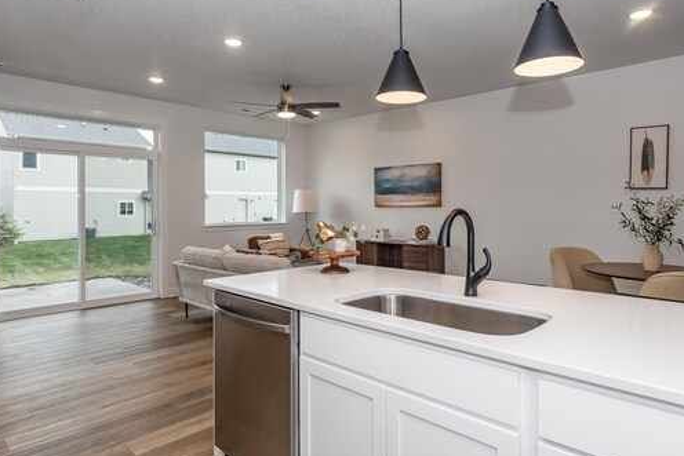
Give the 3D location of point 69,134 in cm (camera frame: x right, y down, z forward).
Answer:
(-333, -116, 548)

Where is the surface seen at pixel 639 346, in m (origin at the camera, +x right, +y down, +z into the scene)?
(0.80, 0.32, 1.14)

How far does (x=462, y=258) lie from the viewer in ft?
19.3

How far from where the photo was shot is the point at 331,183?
7.60m

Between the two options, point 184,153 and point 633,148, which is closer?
point 633,148

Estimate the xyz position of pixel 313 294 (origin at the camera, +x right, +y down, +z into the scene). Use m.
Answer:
(-0.12, 0.29, 1.92)

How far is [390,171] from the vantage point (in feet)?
21.7

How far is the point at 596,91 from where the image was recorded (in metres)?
4.47

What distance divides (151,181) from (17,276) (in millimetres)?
1857

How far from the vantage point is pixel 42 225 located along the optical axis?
17.5 ft

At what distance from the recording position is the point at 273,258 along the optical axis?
166 inches

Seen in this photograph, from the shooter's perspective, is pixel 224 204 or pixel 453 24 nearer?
pixel 453 24

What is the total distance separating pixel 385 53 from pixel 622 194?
113 inches

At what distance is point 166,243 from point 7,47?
9.58 feet

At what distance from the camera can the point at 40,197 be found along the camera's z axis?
5291 mm

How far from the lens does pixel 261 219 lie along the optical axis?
7557 millimetres

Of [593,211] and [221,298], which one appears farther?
[593,211]

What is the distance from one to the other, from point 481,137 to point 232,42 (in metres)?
3.32

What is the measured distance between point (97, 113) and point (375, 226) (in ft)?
13.5

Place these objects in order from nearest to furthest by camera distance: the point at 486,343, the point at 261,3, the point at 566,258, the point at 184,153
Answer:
1. the point at 486,343
2. the point at 261,3
3. the point at 566,258
4. the point at 184,153

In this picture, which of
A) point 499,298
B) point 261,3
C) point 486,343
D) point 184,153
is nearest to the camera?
point 486,343

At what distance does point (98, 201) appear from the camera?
570 centimetres

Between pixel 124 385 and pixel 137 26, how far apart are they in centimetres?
277
